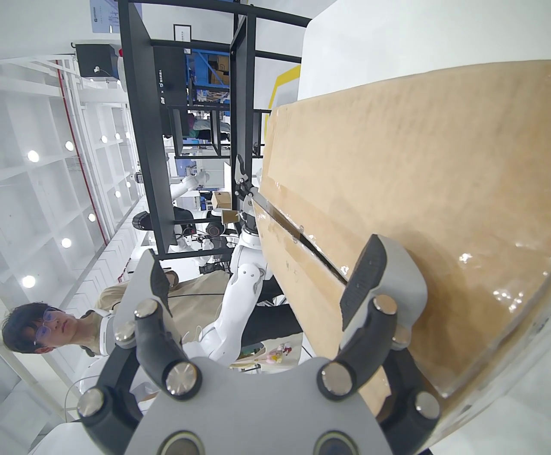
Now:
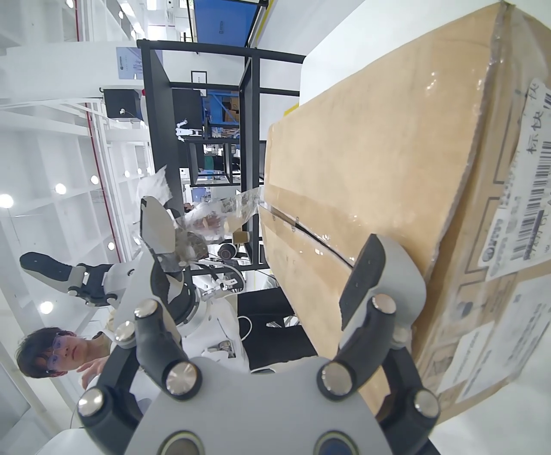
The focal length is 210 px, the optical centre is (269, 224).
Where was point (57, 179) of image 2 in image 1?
[29, 145]
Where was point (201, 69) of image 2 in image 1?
[185, 22]
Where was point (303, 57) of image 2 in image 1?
[307, 20]
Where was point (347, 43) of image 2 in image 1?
[365, 11]
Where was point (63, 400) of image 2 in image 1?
[56, 373]
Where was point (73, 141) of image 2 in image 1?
[44, 103]
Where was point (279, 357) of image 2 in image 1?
[269, 335]
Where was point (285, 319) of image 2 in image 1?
[275, 298]
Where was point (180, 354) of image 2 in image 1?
on the gripper
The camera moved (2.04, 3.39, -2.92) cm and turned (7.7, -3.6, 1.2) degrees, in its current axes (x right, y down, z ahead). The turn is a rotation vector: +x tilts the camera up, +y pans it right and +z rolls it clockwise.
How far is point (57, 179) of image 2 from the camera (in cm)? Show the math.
Same point in image 1: (29, 145)
Lens distortion: too large to triangulate
Depth ≈ 356.8 cm
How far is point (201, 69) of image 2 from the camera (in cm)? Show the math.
Same point in image 1: (185, 22)
Lens distortion: too large to triangulate
Depth ≈ 307.7 cm
